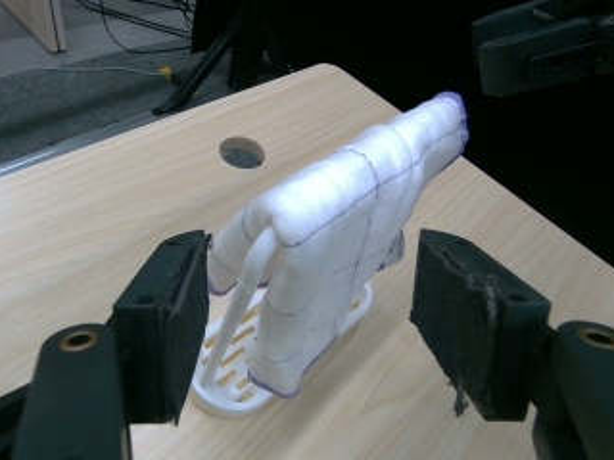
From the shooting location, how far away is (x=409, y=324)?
36.6 centimetres

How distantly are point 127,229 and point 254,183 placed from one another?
0.433 ft

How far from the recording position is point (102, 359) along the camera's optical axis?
0.060m

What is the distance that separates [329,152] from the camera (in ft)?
1.576

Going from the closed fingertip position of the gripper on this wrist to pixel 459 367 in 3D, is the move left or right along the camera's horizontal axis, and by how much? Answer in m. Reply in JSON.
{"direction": "right", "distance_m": 0.028}

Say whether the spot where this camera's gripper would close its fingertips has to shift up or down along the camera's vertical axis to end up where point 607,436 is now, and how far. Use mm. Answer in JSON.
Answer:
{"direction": "down", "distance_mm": 17}

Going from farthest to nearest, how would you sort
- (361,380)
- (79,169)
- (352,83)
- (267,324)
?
(352,83) → (79,169) → (361,380) → (267,324)

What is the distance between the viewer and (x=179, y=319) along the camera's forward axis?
0.073m

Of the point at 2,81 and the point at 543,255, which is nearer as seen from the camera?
the point at 543,255

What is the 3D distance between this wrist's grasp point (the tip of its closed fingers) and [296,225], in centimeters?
2.5

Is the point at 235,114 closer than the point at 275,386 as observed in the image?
No

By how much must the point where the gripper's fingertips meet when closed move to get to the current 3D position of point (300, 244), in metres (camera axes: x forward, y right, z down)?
(0.024, -0.005, -0.003)

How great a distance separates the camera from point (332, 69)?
600mm

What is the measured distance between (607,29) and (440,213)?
310mm

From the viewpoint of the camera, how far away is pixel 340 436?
292 mm

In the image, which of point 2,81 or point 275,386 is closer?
point 275,386

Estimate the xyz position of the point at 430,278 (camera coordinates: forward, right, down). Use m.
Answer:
(0.094, 0.027, 0.011)

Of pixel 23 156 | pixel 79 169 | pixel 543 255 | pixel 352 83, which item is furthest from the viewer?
pixel 23 156

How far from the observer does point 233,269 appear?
7.45 inches

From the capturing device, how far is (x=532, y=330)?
0.072 m

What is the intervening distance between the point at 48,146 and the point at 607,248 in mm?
1430

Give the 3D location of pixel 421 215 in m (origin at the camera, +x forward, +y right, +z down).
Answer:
(0.458, 0.122, -0.016)

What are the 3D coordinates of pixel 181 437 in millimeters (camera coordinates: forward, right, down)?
(260, -80, 133)

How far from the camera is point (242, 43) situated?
4.555 feet

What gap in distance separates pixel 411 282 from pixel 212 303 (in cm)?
18.7

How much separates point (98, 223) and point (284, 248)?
258mm

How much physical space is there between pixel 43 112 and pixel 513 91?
1398 mm
